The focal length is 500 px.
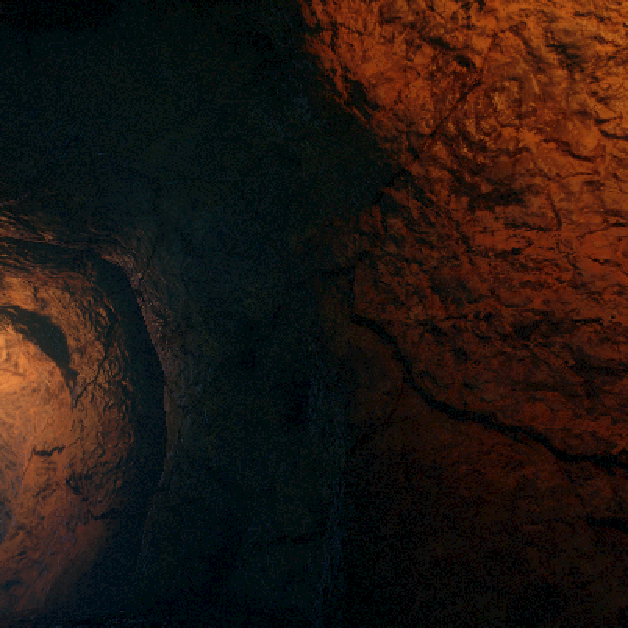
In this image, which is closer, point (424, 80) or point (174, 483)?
point (424, 80)

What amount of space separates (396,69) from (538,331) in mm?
2293

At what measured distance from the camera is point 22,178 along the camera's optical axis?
528 cm

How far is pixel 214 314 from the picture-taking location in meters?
6.02

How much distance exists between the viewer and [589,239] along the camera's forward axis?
3.68 metres

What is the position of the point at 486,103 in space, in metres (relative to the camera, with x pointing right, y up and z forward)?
(1.29, 1.58, 3.96)

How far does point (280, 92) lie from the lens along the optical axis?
15.1 ft

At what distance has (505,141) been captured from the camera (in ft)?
12.8

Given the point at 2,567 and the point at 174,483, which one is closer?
the point at 174,483

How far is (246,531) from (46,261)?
4507mm

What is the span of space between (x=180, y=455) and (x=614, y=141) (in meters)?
5.16

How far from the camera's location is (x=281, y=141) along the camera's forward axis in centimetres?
505

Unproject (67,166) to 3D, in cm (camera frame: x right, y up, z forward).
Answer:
(-279, 166, 555)

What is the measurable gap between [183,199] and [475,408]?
13.4 feet

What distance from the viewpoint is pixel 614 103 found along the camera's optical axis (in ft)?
11.8

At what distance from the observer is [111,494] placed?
6469 mm

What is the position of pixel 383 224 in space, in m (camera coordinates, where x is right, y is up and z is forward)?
(0.59, 0.77, 4.44)

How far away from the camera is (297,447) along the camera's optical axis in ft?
16.2

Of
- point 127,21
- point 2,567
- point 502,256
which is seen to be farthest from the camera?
point 2,567

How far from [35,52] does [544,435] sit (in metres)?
5.20

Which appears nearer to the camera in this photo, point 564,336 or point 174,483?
point 564,336

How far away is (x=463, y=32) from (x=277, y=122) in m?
1.78

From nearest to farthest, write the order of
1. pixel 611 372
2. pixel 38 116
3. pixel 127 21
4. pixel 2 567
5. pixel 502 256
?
pixel 611 372, pixel 502 256, pixel 127 21, pixel 38 116, pixel 2 567
